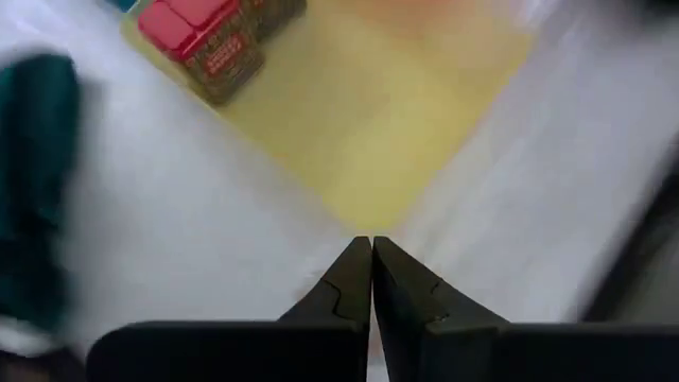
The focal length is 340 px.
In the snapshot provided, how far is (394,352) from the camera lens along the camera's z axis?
0.256 ft

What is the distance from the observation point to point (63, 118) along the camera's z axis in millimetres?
300

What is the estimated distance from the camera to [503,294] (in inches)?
10.27

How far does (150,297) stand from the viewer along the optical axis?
11.53 inches

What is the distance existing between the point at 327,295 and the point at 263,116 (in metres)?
0.260

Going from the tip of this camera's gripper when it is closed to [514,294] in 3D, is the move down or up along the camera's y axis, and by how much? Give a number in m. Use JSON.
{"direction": "down", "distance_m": 0.057}

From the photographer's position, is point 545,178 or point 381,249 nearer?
point 381,249

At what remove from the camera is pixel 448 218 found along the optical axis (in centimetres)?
27.3

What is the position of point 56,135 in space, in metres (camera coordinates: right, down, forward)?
(-0.249, -0.051, 0.297)

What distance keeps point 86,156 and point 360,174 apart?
0.259 metres

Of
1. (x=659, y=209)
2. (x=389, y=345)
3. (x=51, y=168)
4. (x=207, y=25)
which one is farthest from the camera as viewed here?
(x=51, y=168)

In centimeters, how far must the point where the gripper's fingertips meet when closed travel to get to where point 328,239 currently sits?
17.4

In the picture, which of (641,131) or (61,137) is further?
(61,137)

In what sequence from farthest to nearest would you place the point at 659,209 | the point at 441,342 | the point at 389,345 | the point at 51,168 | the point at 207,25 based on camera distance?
the point at 51,168
the point at 659,209
the point at 207,25
the point at 389,345
the point at 441,342

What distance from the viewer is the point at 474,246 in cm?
26.8

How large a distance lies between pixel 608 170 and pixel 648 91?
0.071 meters

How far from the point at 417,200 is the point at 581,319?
0.149 metres

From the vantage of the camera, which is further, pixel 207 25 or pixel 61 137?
pixel 61 137

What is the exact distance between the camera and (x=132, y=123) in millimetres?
319

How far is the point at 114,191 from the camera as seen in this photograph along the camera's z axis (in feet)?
1.021

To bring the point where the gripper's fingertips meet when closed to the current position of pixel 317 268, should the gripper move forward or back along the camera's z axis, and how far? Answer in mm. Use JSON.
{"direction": "forward", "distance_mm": 170}

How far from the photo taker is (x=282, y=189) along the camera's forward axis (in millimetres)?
292

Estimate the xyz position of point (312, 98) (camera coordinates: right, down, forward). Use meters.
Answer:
(-0.026, -0.084, 0.300)

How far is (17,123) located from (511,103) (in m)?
0.411

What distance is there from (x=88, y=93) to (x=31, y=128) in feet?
0.200

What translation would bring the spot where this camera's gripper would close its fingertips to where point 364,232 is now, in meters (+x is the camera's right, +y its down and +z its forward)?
(0.008, 0.012, 0.169)

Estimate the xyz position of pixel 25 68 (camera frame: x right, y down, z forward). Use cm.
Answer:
(-27.3, -10.8, 29.5)
